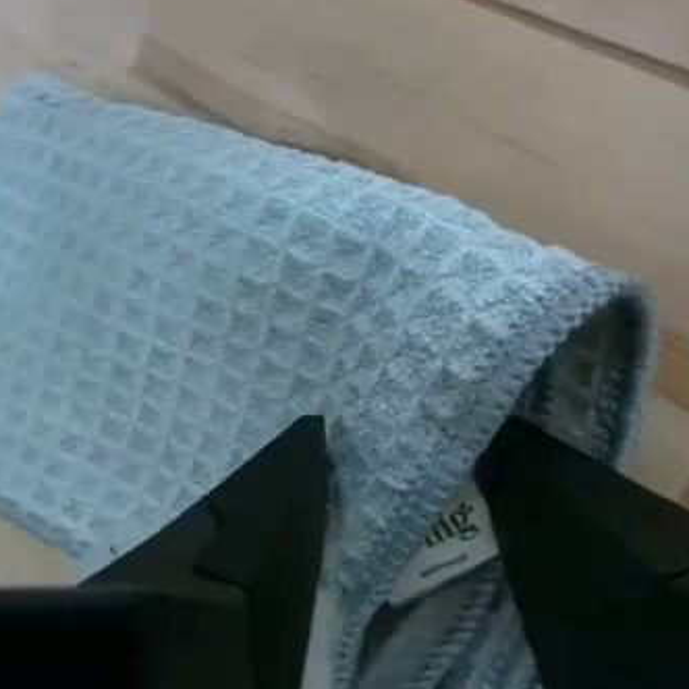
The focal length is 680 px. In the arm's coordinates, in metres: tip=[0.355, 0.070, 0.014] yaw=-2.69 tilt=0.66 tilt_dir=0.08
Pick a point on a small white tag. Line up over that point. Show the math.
Small white tag: pixel (457, 548)
Going straight down, the gripper lands at: (420, 455)
Error right in the image ~ 0.006 m
Error up in the image ~ -0.014 m
Image right, in the arm's axes = (cos(yaw), sin(yaw)) = (cos(-2.69), sin(-2.69)) = (-0.900, -0.436)
Image up, in the arm's axes = (-sin(yaw), cos(yaw)) = (0.436, -0.900)
Move = error right * image right + error up * image up = 0.006 * (-0.900, -0.436) + (-0.014) * (0.436, -0.900) = (-0.012, 0.010) m
Goal = tip + move = (0.355, 0.070) + (-0.012, 0.010) = (0.343, 0.080) m
Distance to move = sqrt((-0.012)**2 + 0.010**2) = 0.016 m
Lined up already (within 0.02 m)? 0.016 < 0.02, so yes
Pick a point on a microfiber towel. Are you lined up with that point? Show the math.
Microfiber towel: pixel (204, 287)
Going straight down, the gripper lands at: (420, 455)
Error right in the image ~ -0.040 m
Error up in the image ~ 0.026 m
Image right, in the arm's axes = (cos(yaw), sin(yaw)) = (cos(-2.69), sin(-2.69)) = (-0.900, -0.436)
Image up, in the arm's axes = (-sin(yaw), cos(yaw)) = (0.436, -0.900)
Move = error right * image right + error up * image up = -0.040 * (-0.900, -0.436) + 0.026 * (0.436, -0.900) = (0.047, -0.006) m
Goal = tip + move = (0.355, 0.070) + (0.047, -0.006) = (0.402, 0.064) m
Distance to move = sqrt(0.047**2 + (-0.006)**2) = 0.047 m
Lined up (within 0.02 m)? 0.047 >= 0.02, so no
